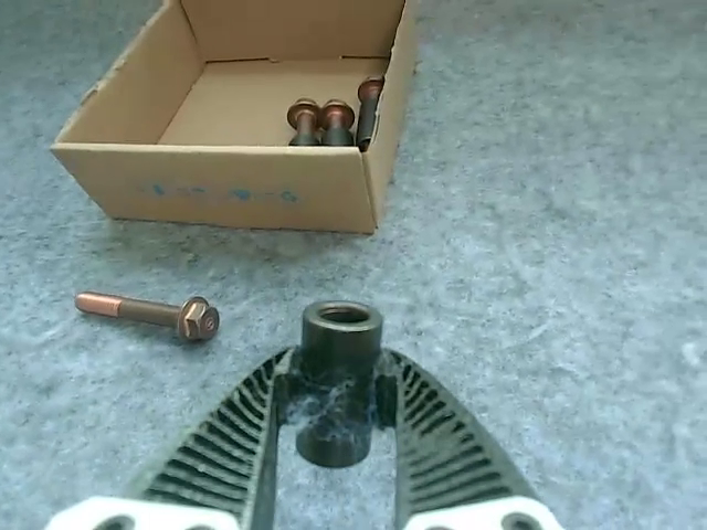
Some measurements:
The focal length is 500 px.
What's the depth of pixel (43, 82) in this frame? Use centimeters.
Approximately 38.2 centimeters.

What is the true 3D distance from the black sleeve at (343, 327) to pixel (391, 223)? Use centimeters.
Approximately 14.6 centimeters.

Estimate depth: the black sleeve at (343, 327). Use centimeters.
Approximately 10.5 centimeters.

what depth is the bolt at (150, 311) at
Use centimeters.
Approximately 22.4 centimeters.

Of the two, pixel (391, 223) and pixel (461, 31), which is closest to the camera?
Pixel (391, 223).

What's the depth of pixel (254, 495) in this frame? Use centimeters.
Approximately 8.1 centimeters.

